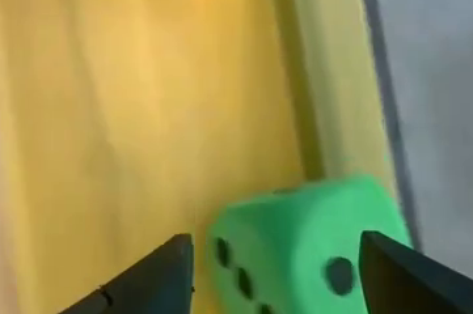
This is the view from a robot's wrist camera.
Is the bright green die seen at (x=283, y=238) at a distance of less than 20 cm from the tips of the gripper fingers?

Yep.

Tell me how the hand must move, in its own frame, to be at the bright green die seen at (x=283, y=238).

0.5 cm right, 2.9 cm down and 6.7 cm forward.

